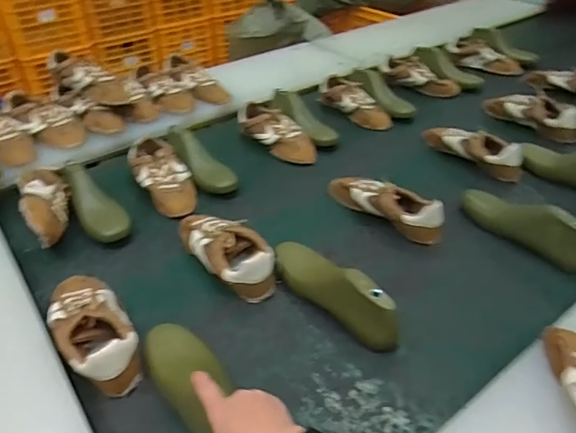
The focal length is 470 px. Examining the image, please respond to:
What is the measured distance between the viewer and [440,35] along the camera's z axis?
158.1cm

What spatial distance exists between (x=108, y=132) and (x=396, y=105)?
0.683 m

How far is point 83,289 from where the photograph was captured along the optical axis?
0.683 meters

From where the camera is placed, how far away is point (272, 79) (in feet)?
4.667

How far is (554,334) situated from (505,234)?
10.90 inches

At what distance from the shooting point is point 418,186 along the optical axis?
993 mm

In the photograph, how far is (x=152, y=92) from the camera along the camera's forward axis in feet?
3.719

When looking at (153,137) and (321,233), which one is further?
(153,137)

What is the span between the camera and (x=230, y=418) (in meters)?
0.432

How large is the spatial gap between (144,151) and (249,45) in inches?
37.68

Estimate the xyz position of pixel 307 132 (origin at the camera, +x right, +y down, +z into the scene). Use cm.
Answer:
(4.5, -18.8, 106.9)

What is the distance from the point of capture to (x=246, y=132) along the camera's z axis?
108.9 centimetres

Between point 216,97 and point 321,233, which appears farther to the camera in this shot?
point 216,97

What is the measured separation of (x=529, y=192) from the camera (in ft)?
3.040

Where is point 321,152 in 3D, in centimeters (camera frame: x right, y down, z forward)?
(7.6, -14.7, 108.7)

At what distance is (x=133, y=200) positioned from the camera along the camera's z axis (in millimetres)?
949

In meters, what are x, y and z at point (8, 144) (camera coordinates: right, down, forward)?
(-0.583, -0.150, 0.986)

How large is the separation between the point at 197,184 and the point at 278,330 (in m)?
0.376

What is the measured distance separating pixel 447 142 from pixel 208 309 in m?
0.635

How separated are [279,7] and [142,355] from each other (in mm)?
1896

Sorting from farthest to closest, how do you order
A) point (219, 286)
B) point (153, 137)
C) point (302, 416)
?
point (153, 137)
point (219, 286)
point (302, 416)

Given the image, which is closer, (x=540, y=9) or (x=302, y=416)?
(x=302, y=416)

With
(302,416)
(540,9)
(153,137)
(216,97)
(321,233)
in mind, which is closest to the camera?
(302,416)
